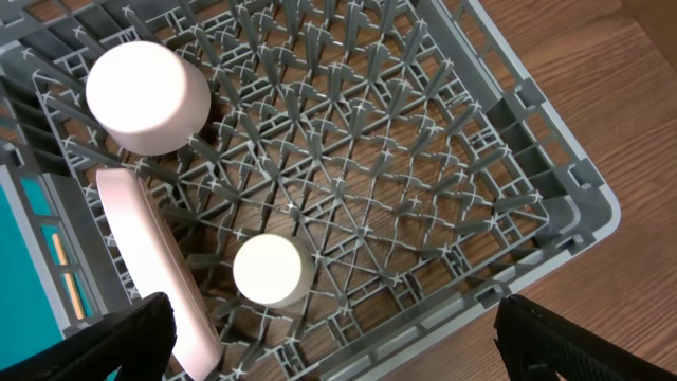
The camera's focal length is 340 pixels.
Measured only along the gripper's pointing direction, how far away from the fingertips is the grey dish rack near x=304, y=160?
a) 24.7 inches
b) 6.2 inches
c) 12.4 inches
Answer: c
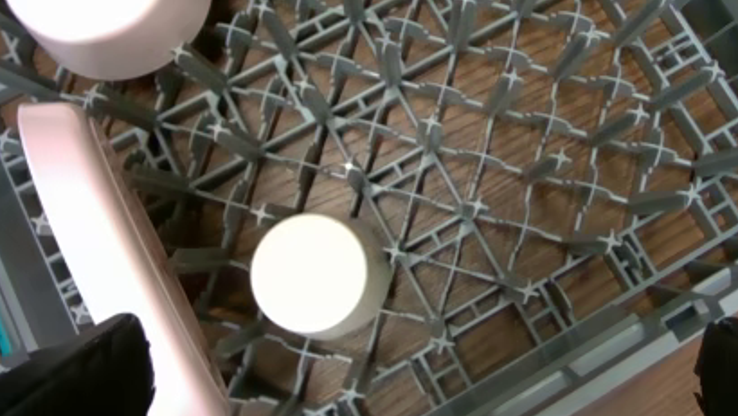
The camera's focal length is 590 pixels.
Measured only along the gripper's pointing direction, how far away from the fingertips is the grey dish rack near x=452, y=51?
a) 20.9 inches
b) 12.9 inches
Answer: b
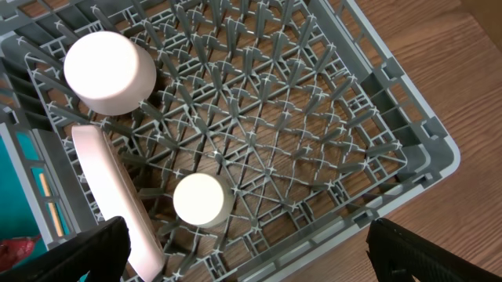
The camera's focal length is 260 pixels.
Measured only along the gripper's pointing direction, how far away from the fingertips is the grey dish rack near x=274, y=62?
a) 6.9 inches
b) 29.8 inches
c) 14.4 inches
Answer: c
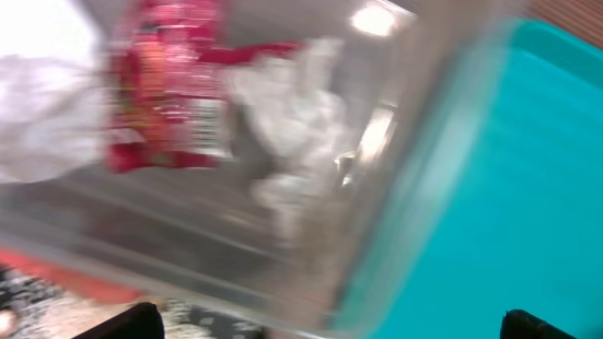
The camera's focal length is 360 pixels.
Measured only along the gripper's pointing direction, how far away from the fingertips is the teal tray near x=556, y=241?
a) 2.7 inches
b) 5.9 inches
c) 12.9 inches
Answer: b
